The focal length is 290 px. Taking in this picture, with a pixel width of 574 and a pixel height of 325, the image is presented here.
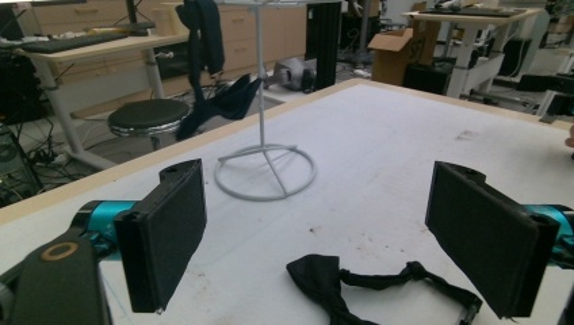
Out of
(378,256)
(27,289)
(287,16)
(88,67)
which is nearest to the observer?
(27,289)

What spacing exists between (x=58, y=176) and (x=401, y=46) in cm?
225.8

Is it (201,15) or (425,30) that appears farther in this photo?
(425,30)

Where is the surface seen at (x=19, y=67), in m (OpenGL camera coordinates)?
(-1.841, 0.656, -2.009)

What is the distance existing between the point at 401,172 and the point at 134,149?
5.876ft

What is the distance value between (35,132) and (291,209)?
7.792 ft

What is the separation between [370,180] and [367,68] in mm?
3267

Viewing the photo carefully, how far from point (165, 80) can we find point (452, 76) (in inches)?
90.81

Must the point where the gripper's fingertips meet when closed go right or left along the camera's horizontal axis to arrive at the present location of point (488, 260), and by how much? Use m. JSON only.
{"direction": "right", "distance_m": 0.041}

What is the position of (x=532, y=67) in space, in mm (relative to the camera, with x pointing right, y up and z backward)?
(2520, 978, -2990)

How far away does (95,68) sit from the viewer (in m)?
2.130

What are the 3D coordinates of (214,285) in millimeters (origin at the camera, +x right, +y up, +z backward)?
(-62, -104, -249)

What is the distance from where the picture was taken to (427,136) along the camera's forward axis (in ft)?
1.605

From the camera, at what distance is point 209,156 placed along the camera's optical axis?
1.427ft

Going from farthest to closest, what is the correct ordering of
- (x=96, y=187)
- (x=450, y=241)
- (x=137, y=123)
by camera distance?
(x=137, y=123), (x=96, y=187), (x=450, y=241)

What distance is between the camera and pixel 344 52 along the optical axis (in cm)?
363.0

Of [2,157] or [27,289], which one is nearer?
[27,289]

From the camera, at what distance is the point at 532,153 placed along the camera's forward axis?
1.436ft

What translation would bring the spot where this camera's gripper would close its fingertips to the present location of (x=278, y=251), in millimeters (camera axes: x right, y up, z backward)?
(-18, -77, -167)

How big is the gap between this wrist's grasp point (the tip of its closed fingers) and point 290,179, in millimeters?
271

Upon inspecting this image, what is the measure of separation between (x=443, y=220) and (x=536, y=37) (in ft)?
12.184

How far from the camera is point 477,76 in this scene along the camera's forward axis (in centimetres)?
200.4

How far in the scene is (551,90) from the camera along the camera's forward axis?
0.418 meters

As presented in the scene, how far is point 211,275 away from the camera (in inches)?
10.10

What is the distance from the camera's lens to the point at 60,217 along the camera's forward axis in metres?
0.323

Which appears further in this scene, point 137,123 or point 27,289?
point 137,123

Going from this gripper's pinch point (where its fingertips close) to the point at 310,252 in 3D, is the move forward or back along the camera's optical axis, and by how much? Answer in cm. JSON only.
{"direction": "forward", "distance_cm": 16.5}
